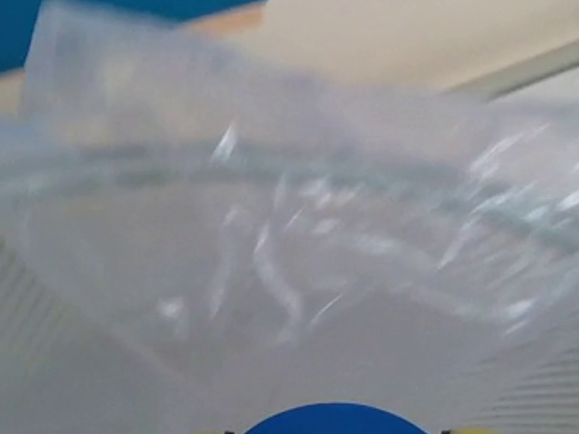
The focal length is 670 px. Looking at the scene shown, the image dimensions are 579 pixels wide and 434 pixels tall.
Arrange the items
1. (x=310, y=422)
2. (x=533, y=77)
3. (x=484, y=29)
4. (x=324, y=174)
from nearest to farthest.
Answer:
1. (x=310, y=422)
2. (x=324, y=174)
3. (x=484, y=29)
4. (x=533, y=77)

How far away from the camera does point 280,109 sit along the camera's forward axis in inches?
4.64

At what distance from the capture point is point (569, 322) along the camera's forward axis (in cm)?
13.0

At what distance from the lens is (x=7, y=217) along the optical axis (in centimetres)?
12.1

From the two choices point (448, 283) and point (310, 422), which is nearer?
point (310, 422)

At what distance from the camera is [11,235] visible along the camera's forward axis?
123 mm

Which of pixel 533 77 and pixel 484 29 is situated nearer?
pixel 484 29

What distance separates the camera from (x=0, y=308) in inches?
5.27

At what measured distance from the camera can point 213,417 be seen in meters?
0.167

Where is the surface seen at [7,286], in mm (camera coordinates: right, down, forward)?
(-54, 13, 131)

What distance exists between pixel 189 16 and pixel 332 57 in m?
0.122

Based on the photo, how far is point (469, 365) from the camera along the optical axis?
0.144 m

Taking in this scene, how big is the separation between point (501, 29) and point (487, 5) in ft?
0.131

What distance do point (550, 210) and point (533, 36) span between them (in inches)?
20.58

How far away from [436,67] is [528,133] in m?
0.446

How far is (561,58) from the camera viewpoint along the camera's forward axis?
0.600 metres

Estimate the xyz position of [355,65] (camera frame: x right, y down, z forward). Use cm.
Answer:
(4.9, -11.2, 49.2)
